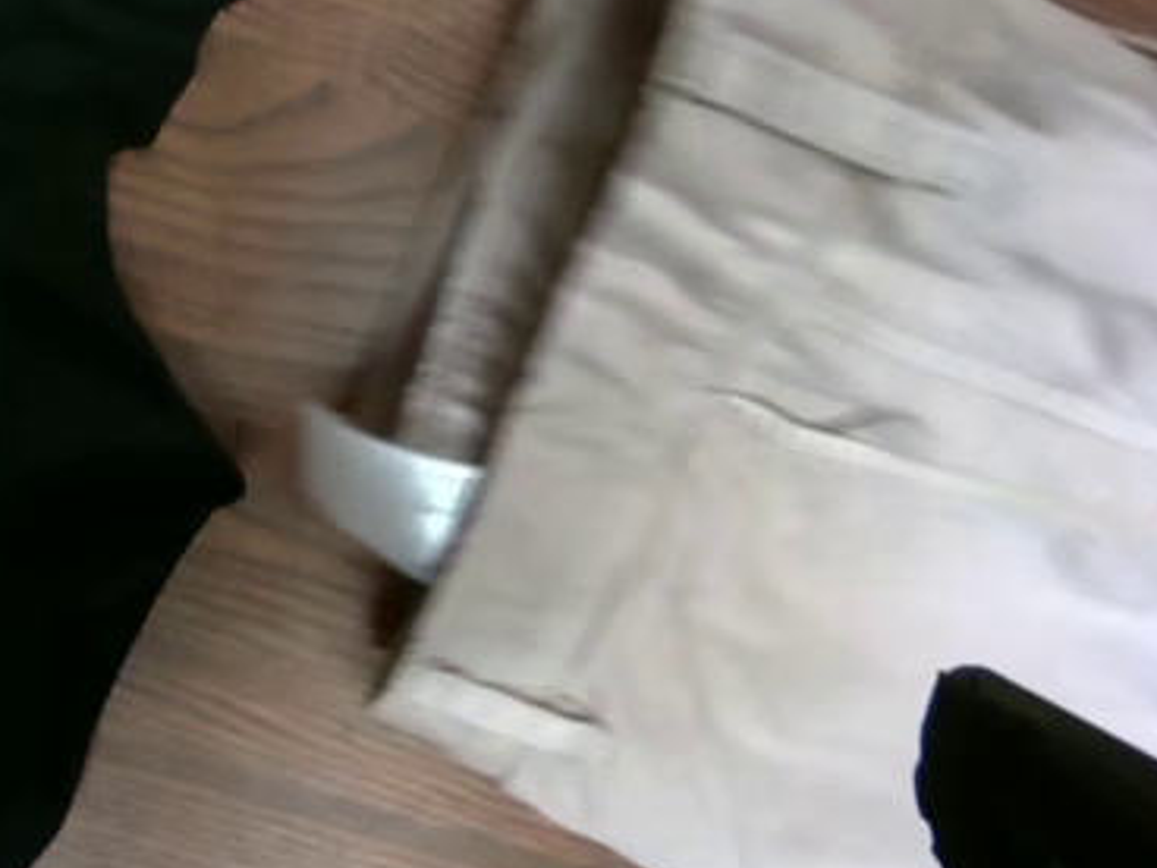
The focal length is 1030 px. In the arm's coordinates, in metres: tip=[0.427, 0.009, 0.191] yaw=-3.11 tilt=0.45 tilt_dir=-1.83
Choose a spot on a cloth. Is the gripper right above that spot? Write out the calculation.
Cloth: at (979, 334)
Where the gripper would land: (343, 445)
Error right in the image: about 0.180 m
Error up in the image: about 0.031 m
Image right, in the arm's axes = (cos(yaw), sin(yaw)) = (cos(-3.11), sin(-3.11)) = (-1.000, -0.032)
Image up, in the arm's axes = (-sin(yaw), cos(yaw)) = (0.032, -1.000)
Move = error right * image right + error up * image up = 0.180 * (-1.000, -0.032) + 0.031 * (0.032, -1.000) = (-0.179, -0.037) m
Target = tip + move = (0.427, 0.009) + (-0.179, -0.037) = (0.248, -0.028) m
Distance to move = sqrt((-0.179)^2 + (-0.037)^2) = 0.183 m
Lined up (within 0.02 m)? 0.183 >= 0.02, so no
